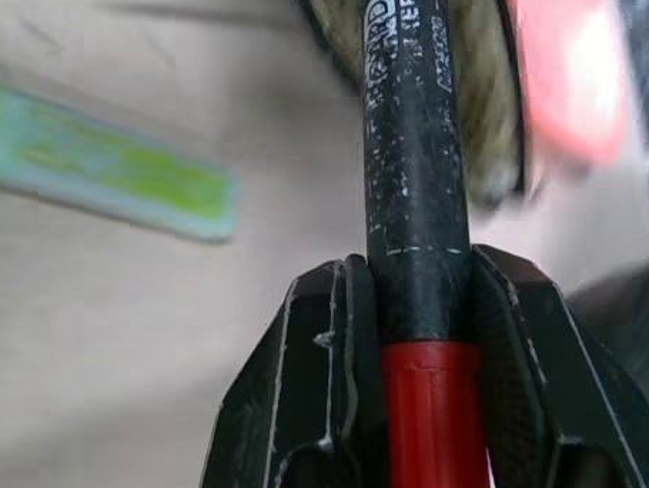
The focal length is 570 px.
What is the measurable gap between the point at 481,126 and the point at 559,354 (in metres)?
0.109

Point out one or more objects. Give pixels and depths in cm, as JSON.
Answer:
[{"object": "red marker", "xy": [412, 211], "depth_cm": 9.5}]

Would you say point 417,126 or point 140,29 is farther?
point 140,29

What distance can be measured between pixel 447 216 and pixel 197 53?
0.472 ft

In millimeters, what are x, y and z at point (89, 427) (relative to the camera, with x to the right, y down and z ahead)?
(-67, 52, 166)

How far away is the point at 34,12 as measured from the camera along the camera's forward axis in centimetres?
16.9

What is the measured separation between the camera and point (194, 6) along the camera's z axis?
0.675ft

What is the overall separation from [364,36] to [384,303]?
58 millimetres

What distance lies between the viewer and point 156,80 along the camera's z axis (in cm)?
19.3

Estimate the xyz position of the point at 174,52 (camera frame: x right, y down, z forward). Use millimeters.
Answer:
(-53, -68, 199)

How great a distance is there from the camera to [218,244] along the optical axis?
7.90 inches

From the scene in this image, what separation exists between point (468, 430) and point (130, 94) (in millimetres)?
155

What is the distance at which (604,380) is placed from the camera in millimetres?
63

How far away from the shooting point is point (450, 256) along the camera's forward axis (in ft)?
0.303

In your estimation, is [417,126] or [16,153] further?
[16,153]

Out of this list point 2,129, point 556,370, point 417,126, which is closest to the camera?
point 556,370

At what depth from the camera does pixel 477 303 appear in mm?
90

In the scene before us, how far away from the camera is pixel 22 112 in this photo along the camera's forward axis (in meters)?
0.160
